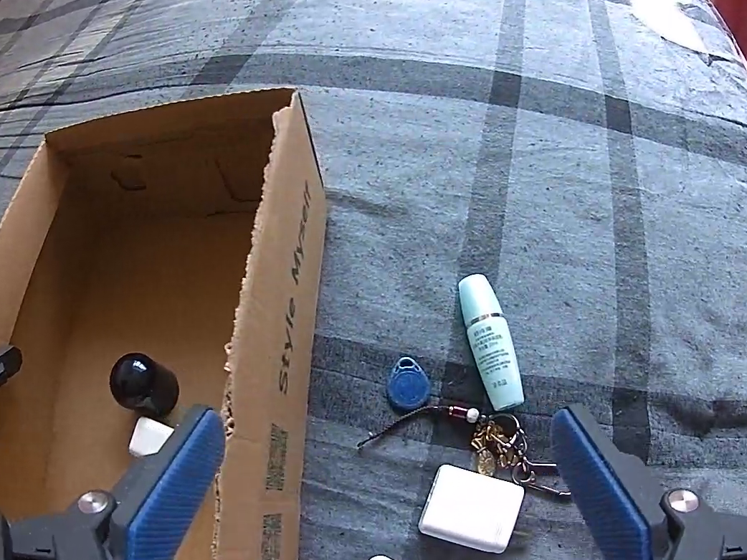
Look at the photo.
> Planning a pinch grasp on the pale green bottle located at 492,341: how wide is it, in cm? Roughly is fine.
Approx. 3 cm.
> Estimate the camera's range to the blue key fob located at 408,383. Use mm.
Approx. 266 mm.
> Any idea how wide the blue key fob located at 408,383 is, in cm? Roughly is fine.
Approx. 3 cm.
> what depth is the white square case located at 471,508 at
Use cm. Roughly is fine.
Approx. 22 cm.
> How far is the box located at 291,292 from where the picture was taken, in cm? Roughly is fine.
Approx. 23 cm.
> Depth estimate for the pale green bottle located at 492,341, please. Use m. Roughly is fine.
Approx. 0.26 m.
